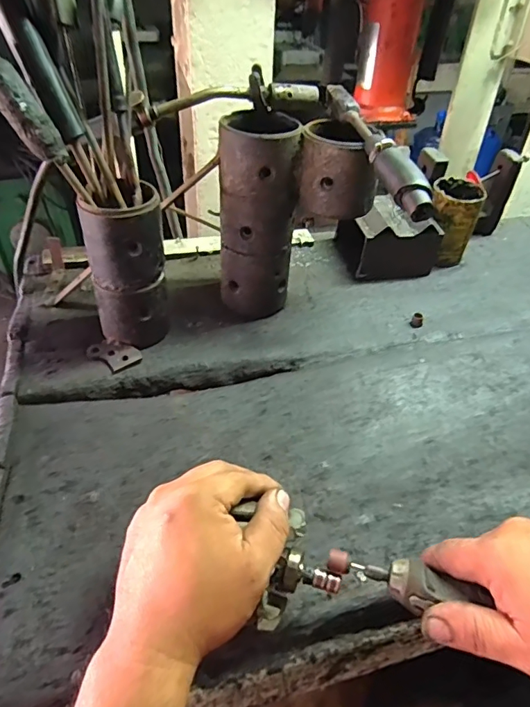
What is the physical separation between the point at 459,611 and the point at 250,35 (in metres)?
0.76

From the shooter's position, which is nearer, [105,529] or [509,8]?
[105,529]

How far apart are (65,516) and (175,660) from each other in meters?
0.20

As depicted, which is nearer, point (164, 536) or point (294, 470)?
point (164, 536)

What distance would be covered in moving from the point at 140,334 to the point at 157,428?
5.00 inches

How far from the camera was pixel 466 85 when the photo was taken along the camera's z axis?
1139mm

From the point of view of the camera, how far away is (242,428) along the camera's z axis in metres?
0.51

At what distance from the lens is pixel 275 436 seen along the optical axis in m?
0.51

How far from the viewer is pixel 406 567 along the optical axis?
33.2 centimetres

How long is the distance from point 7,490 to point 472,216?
676 millimetres

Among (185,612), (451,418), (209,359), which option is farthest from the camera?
(209,359)

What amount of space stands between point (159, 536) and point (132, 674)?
0.07 meters

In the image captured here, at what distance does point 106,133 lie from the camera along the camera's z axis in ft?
1.58

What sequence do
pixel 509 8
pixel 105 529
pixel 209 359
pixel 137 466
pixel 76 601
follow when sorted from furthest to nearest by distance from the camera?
1. pixel 509 8
2. pixel 209 359
3. pixel 137 466
4. pixel 105 529
5. pixel 76 601

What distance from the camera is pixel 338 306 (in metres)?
0.66

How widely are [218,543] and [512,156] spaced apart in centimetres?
74.4

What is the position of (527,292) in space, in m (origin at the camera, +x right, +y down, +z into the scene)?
(0.398, -0.093, 0.713)

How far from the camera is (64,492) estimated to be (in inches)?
17.49

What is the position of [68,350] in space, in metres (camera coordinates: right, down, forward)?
(-0.233, -0.004, 0.574)

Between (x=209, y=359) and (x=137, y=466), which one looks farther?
(x=209, y=359)

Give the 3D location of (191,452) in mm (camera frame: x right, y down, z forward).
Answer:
(-74, 99, 486)

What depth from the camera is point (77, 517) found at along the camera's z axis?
16.93 inches

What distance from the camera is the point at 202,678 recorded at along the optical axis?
363mm
